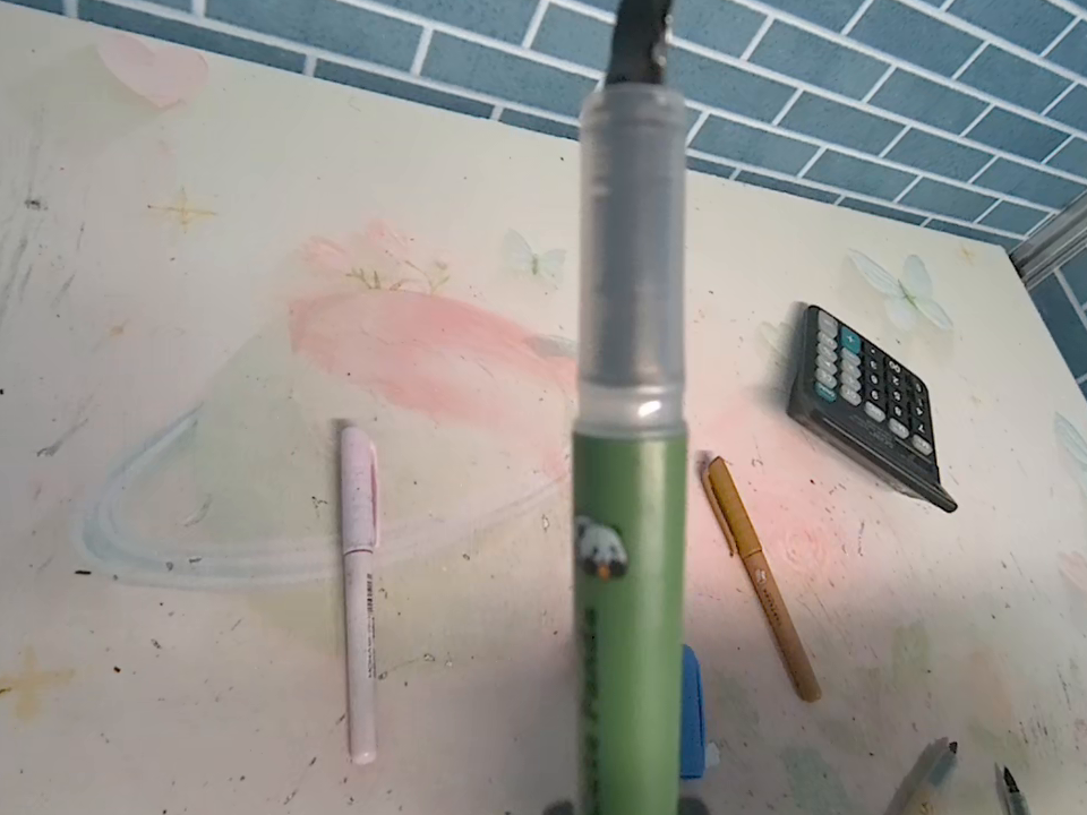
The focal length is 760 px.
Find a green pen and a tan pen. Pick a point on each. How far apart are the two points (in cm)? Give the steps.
Green pen: at (630, 430), depth ≈ 7.4 cm
Tan pen: at (720, 487), depth ≈ 45.5 cm
Offset in the image plane ≈ 7.7 cm
Depth offset = 45.5 − 7.4 = 38.1 cm
Distance = √(offset in the image plane² + depth offset²) = √(7.7² + 38.1²) = 38.9 cm
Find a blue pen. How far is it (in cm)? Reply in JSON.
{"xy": [1015, 803], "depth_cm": 45.1}
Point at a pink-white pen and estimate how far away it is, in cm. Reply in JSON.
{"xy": [358, 454], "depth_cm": 36.5}
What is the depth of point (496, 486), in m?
0.40
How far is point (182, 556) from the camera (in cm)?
31.3
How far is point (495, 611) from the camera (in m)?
0.36
